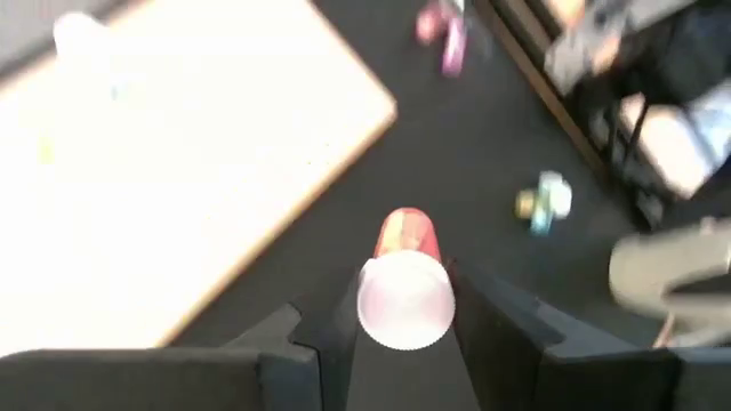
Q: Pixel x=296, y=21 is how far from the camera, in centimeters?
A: 32.7
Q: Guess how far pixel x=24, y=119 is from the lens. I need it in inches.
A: 9.7
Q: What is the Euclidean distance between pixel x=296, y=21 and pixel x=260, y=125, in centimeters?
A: 10.2
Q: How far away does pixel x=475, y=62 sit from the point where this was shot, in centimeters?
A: 45.4
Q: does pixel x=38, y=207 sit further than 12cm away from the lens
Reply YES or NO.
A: YES
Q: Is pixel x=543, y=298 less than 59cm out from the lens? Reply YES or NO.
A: YES
